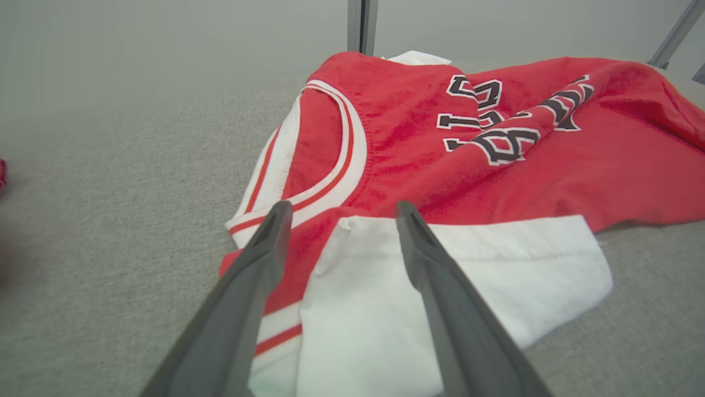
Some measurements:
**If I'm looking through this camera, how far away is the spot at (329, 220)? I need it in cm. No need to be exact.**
About 14 centimeters

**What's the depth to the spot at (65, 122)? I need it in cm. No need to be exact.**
About 24 centimeters

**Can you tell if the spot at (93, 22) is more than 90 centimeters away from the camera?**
No

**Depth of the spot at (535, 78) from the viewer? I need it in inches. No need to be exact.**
About 9 inches

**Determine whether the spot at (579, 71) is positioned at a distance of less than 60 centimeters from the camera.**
Yes

